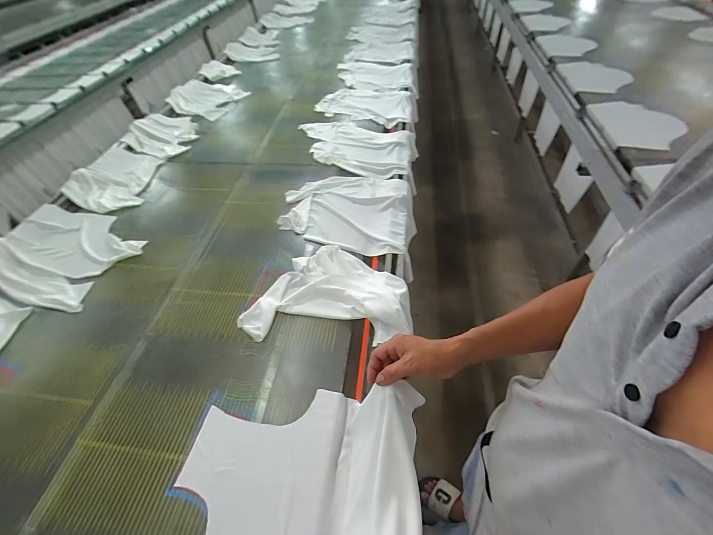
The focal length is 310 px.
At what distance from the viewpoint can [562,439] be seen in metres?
0.279

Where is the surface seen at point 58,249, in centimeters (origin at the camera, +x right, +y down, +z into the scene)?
(-99.3, -5.8, 103.8)

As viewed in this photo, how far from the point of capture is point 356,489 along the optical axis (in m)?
0.557

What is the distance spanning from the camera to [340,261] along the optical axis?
0.922 metres

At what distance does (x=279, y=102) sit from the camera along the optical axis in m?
1.609

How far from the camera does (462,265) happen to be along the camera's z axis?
1.862 metres

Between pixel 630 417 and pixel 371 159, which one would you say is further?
pixel 371 159

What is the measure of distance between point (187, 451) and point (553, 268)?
1.955 m

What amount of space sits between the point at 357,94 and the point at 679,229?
5.342 feet

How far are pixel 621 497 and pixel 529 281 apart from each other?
1.798 meters

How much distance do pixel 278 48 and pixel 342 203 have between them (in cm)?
162.7

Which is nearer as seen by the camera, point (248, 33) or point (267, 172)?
point (267, 172)

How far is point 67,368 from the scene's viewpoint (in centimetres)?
76.4

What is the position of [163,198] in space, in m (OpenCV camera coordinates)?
(-0.738, -0.262, 1.189)

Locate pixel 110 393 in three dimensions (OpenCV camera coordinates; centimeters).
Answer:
(-57.2, 29.2, 72.5)

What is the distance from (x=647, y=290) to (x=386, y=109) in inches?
59.39

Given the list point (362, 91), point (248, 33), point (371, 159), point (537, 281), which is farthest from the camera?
point (248, 33)

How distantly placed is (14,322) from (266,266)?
692 mm

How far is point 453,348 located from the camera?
45.5 cm

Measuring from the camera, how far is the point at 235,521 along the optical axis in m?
0.559

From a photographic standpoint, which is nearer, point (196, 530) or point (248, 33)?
point (196, 530)

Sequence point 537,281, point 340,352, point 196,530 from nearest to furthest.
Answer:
point 196,530
point 340,352
point 537,281

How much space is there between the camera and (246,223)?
1096 mm
